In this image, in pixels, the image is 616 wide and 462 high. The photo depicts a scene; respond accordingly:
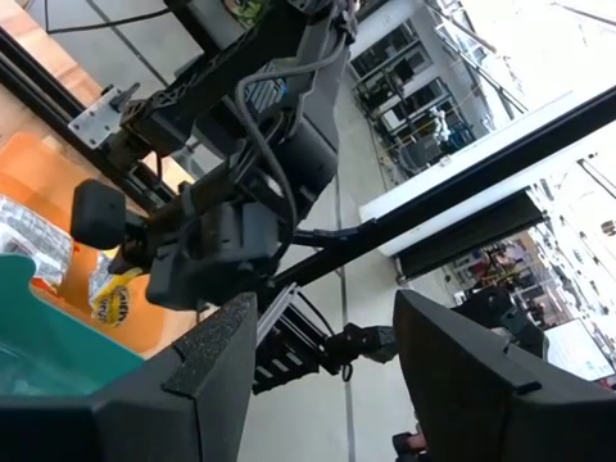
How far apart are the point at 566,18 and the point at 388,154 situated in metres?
2.305

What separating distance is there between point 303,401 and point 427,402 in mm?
2496

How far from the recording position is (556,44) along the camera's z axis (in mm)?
4481

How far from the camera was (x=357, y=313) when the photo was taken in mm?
3698

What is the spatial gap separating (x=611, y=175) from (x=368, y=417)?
358.1 centimetres

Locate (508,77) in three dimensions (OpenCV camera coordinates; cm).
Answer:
(228.7, -175.1, 484.3)

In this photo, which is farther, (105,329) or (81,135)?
(81,135)

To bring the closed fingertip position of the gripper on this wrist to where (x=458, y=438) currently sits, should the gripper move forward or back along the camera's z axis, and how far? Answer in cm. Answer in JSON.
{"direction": "back", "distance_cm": 3.4}

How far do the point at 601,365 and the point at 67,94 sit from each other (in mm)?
5161

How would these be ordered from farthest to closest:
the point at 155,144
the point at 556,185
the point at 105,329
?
the point at 556,185 > the point at 155,144 > the point at 105,329

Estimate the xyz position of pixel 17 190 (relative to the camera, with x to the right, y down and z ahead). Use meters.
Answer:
(-0.366, -0.051, 0.503)

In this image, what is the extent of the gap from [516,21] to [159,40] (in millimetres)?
4006

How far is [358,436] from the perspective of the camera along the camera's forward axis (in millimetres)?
2706

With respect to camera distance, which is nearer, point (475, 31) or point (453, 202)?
point (453, 202)

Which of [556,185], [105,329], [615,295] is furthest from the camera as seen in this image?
[556,185]

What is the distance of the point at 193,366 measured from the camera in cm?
6.5

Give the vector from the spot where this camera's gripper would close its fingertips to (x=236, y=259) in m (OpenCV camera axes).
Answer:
(-0.058, 0.001, 0.195)

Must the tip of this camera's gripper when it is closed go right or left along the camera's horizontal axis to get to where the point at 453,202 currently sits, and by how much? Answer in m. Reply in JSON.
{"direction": "right", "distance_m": 0.223}

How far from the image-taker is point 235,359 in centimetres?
7.7

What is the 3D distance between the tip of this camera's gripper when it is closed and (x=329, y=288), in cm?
337.3

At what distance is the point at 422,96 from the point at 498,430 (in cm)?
571.5

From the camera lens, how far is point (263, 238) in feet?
1.049

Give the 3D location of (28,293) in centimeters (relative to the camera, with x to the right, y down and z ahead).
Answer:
(-26.1, 5.8, 37.3)

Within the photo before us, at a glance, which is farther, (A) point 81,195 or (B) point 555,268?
(B) point 555,268

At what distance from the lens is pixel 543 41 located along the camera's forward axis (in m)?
4.579

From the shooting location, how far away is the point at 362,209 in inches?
183.11

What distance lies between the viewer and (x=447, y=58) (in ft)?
17.129
